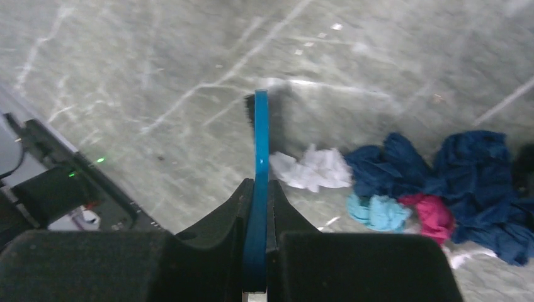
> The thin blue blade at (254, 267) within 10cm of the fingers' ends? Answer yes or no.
yes
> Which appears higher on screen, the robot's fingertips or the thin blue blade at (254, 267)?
the robot's fingertips
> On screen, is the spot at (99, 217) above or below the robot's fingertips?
below
